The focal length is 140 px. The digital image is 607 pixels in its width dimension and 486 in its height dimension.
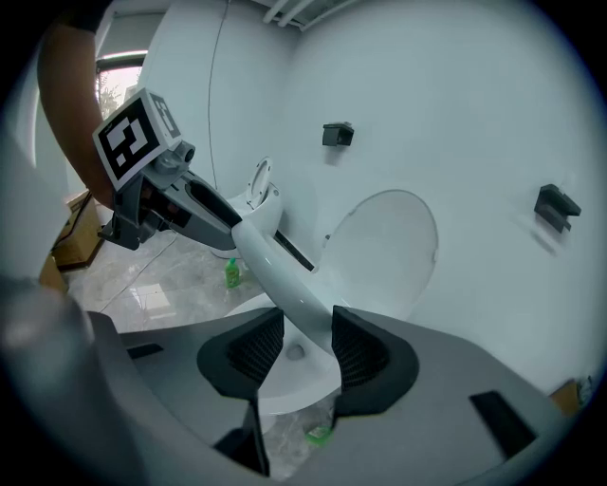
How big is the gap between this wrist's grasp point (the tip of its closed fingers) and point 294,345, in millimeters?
592

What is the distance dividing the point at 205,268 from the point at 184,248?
372 mm

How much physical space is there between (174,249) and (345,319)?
1.517 m

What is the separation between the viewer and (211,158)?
122.2 cm

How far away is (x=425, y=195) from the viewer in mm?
503

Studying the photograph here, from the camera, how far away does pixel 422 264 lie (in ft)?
1.047

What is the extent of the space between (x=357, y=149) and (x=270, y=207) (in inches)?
27.10

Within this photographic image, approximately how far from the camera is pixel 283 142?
1.288 m

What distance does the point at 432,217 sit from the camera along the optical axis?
1.004 feet

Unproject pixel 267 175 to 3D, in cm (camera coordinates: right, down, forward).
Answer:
(-25.9, -45.1, 94.0)

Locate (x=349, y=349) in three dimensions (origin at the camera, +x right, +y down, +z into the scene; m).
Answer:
(0.027, 0.066, 0.072)

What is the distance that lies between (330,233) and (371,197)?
552 mm

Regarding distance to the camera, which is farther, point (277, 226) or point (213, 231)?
point (277, 226)

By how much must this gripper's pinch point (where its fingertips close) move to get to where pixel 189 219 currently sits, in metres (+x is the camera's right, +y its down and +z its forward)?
(-0.106, -0.073, 0.011)

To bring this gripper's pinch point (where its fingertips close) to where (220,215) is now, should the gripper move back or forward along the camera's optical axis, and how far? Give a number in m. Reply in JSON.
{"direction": "forward", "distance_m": 0.093}

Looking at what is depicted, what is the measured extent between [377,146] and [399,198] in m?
0.456

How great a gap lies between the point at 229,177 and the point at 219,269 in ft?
3.374

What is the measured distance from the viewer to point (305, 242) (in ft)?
3.957

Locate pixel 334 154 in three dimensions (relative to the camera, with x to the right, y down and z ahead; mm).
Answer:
(192, -560, 854)

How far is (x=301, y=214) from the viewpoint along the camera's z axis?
1.209m

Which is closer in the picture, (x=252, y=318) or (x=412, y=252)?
(x=252, y=318)

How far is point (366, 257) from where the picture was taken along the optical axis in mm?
445

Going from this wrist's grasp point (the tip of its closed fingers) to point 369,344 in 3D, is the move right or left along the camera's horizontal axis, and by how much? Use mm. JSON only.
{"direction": "right", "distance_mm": 38}

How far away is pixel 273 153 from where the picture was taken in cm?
144.9

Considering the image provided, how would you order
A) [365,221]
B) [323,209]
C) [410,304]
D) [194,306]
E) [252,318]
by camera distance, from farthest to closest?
[323,209], [194,306], [365,221], [410,304], [252,318]

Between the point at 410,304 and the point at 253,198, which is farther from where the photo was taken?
the point at 253,198

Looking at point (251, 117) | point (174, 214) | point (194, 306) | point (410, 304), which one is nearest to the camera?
point (174, 214)
